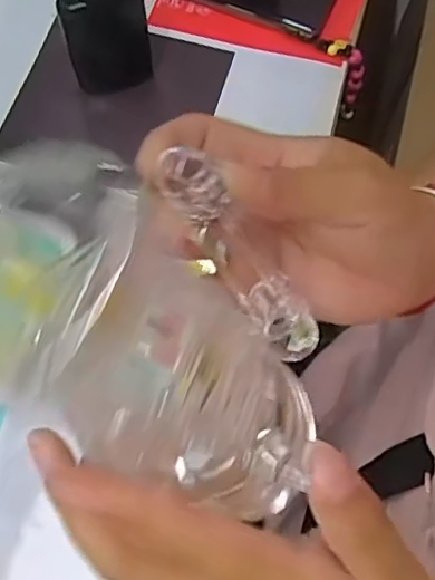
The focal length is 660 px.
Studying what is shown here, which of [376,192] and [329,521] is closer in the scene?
[329,521]

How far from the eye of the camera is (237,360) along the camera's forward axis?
22.3cm

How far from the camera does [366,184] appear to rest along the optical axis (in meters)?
0.243

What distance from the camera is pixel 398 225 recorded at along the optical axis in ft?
0.821

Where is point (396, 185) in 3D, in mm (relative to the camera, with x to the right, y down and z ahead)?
(69, -41, 256)

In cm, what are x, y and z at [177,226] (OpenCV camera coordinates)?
(-1.4, -2.3, 23.0)

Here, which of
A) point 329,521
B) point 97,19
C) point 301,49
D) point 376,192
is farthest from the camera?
point 301,49

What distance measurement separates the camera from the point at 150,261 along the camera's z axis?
231 millimetres

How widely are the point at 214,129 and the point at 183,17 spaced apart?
0.300 m

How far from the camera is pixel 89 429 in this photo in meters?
0.210

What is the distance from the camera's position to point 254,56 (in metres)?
0.495

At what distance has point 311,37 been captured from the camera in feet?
1.604

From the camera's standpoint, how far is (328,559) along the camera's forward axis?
0.214 metres

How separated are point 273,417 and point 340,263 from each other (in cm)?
8.1

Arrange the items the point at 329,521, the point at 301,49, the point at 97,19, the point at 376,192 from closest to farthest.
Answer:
the point at 329,521, the point at 376,192, the point at 97,19, the point at 301,49

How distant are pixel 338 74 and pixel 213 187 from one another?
29.9 cm

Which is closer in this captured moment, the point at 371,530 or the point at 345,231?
the point at 371,530

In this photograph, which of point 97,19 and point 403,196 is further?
point 97,19

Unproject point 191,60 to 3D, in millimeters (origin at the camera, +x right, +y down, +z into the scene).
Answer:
(-21, -180, 497)

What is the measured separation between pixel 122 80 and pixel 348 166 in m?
0.271

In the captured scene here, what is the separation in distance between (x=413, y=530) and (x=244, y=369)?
0.626 feet

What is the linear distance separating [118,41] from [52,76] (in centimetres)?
6.4

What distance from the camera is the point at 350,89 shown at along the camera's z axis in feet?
1.696
